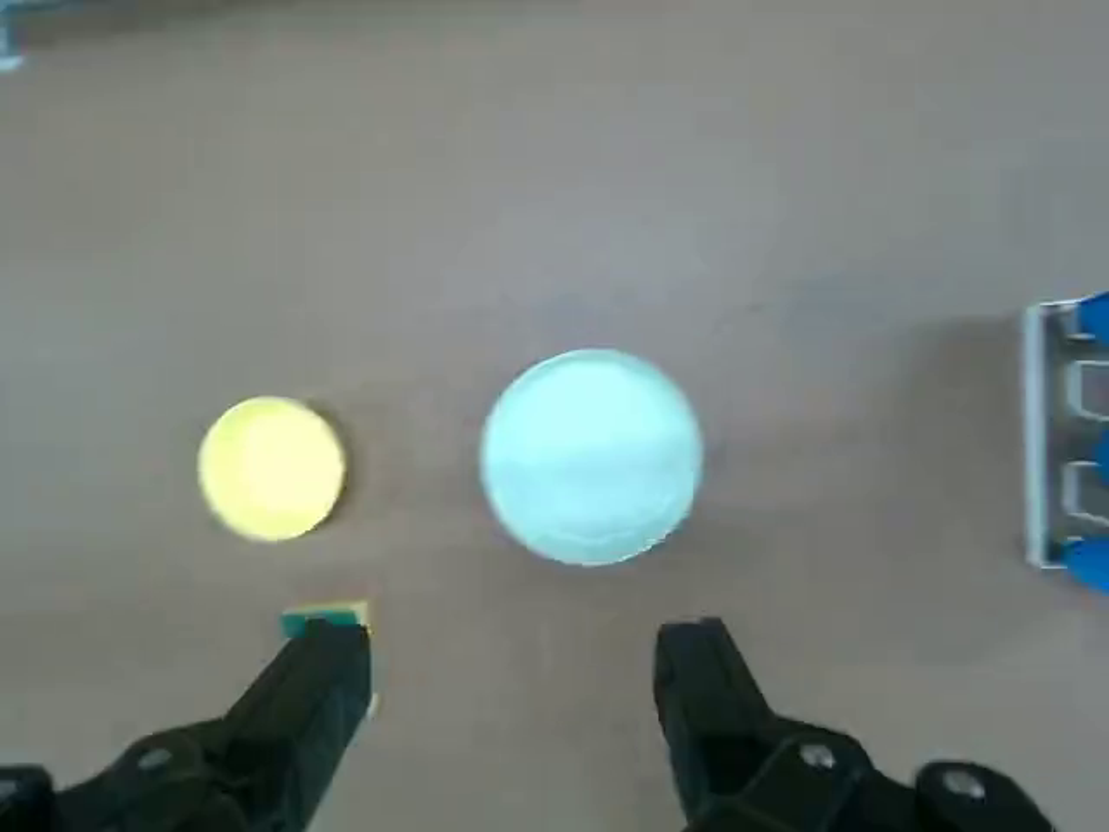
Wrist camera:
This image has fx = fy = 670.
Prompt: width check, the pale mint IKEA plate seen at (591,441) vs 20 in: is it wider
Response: No.

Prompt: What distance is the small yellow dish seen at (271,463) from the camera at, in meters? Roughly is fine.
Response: It's 0.60 m away.

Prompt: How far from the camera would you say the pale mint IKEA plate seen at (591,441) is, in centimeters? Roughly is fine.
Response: The pale mint IKEA plate seen at (591,441) sits about 58 cm away.

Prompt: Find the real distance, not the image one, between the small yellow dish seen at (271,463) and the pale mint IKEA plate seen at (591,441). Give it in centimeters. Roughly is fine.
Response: About 29 cm apart.

